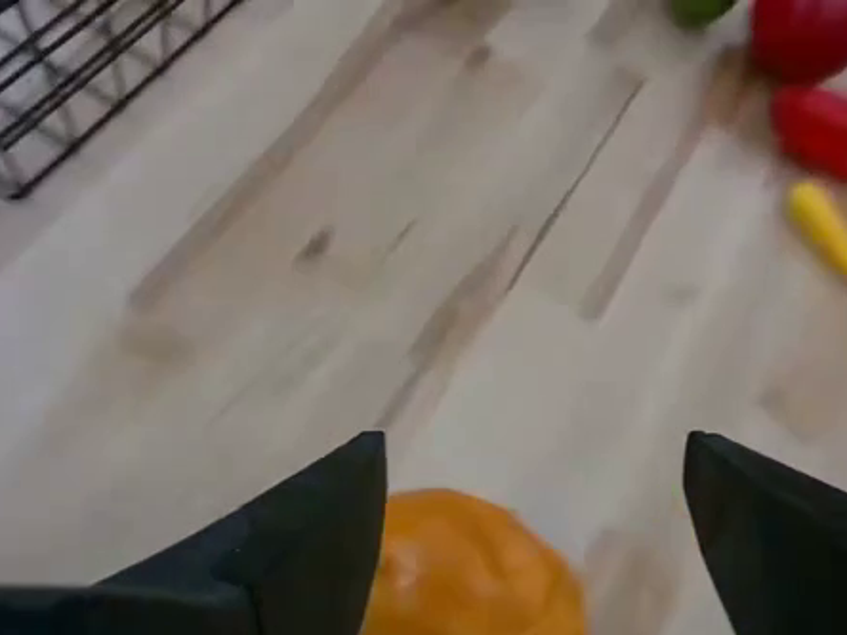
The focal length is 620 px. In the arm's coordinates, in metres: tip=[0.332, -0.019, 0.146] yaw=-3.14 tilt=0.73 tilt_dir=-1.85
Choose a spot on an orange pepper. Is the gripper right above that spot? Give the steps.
Orange pepper: pixel (468, 586)
Spot straight below the gripper: (435, 513)
Error right in the image: about 0.009 m
Error up in the image: about -0.023 m
Image right, in the arm's axes = (cos(yaw), sin(yaw)) = (cos(-3.14), sin(-3.14)) = (-1.000, -0.002)
Image up, in the arm's axes = (-sin(yaw), cos(yaw)) = (0.002, -1.000)
Move = error right * image right + error up * image up = 0.009 * (-1.000, -0.002) + (-0.023) * (0.002, -1.000) = (-0.009, 0.023) m
Target = tip + move = (0.332, -0.019) + (-0.009, 0.023) = (0.323, 0.004) m
Distance to move = sqrt((-0.009)^2 + 0.023^2) = 0.025 m
Lined up (within 0.02 m)? 0.025 >= 0.02, so no
